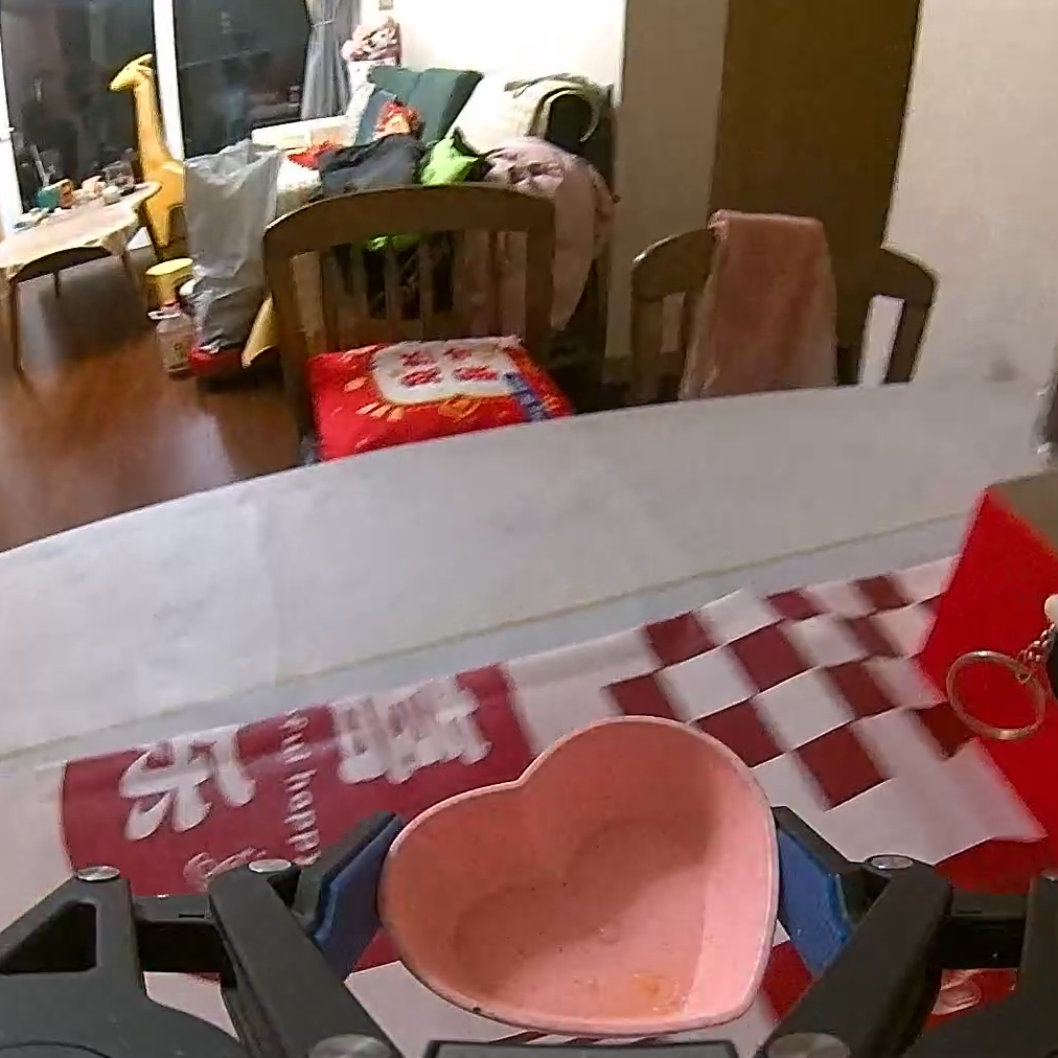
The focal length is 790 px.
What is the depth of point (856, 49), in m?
1.66
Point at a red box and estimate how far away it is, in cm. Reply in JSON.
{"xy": [997, 579], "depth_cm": 29.2}
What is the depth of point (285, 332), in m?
1.04
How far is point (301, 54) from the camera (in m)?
3.14
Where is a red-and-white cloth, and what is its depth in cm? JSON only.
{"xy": [798, 692], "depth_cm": 33.3}
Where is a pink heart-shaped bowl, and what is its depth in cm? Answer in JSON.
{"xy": [589, 880], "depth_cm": 14.6}
